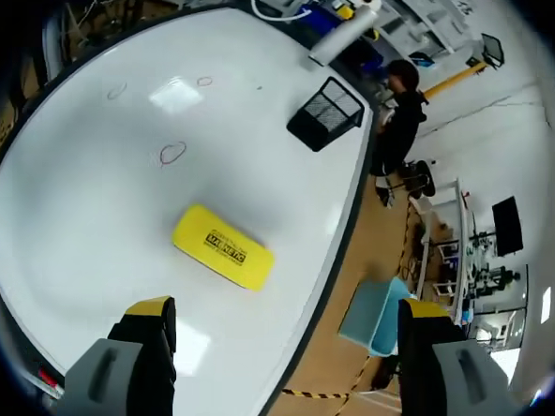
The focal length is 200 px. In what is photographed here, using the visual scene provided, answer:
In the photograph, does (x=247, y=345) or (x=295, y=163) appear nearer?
(x=247, y=345)

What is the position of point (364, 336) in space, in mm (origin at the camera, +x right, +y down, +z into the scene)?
(532, 799, 950)

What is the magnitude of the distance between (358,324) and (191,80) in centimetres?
143.6

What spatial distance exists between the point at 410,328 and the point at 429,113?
2643 mm

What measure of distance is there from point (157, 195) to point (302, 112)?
0.26 m

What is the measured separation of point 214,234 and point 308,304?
164 mm

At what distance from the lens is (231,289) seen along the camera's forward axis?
208 mm

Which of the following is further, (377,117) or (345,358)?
(345,358)

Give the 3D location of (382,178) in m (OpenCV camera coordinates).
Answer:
(1.071, -0.315, 1.821)

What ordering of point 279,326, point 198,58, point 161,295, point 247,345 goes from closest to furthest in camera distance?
point 161,295 < point 247,345 < point 279,326 < point 198,58

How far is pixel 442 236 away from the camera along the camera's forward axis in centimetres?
263.2

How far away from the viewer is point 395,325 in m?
1.08

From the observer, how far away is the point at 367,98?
0.53 meters

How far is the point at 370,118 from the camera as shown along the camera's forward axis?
488 mm

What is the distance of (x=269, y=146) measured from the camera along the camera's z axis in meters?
0.28

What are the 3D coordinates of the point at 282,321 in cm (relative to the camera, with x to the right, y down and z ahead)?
(0.5, 14.8, 22.6)

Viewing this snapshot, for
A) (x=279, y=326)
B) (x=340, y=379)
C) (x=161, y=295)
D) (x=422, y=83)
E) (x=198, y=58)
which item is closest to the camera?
(x=161, y=295)

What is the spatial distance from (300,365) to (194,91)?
142.1 centimetres

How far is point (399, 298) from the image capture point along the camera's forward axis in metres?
1.18

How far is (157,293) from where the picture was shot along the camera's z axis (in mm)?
168

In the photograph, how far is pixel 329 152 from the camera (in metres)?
0.35

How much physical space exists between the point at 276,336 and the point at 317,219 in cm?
17.8
